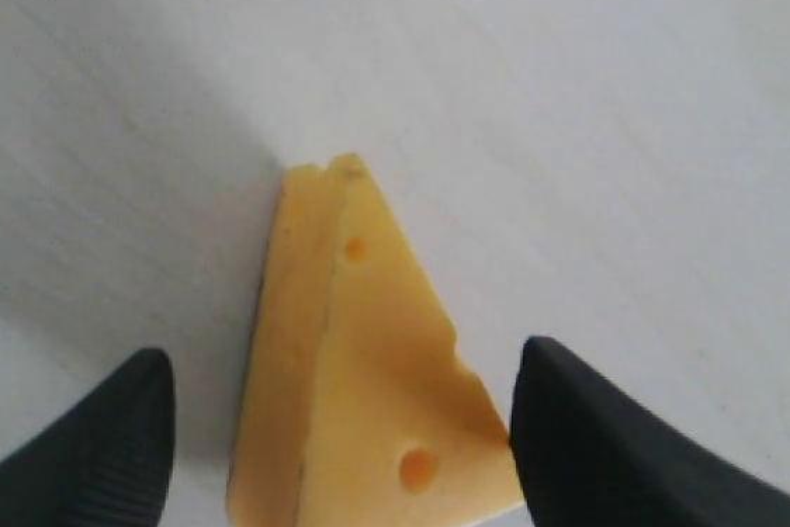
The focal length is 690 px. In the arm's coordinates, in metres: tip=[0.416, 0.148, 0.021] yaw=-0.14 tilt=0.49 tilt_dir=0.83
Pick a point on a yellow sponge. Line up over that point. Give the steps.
Yellow sponge: pixel (363, 366)
Spot straight below the gripper: (342, 392)
Gap right in the picture ≈ 0.000 m
Gap up in the picture ≈ 0.007 m
Picture right, in the arm's axes = (cos(yaw), sin(yaw)) = (cos(-0.14), sin(-0.14)) = (0.990, -0.140)
Picture up, in the arm's axes = (-sin(yaw), cos(yaw)) = (0.140, 0.990)
Move = gap right · picture right + gap up · picture up = 0.000 · (0.990, -0.140) + 0.007 · (0.140, 0.990) = (0.001, 0.007) m
New position = tip + move = (0.416, 0.148) + (0.001, 0.007) = (0.417, 0.155) m
Distance to move = √(0.001² + 0.007²) = 0.007 m
Lined up already (within 0.02 m)? 0.007 < 0.02, so yes
